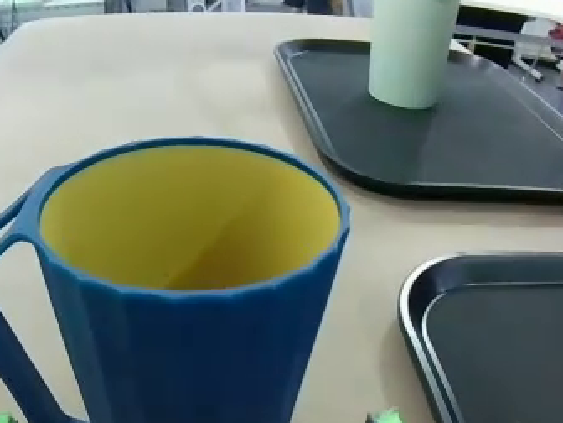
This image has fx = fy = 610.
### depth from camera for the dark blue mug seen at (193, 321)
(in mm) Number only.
119

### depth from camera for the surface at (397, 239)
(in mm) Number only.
362

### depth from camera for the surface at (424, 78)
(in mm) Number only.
531

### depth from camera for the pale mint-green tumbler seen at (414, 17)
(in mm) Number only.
499

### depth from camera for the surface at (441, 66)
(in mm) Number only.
531

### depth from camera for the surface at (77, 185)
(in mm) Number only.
161

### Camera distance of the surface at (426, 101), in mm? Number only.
544

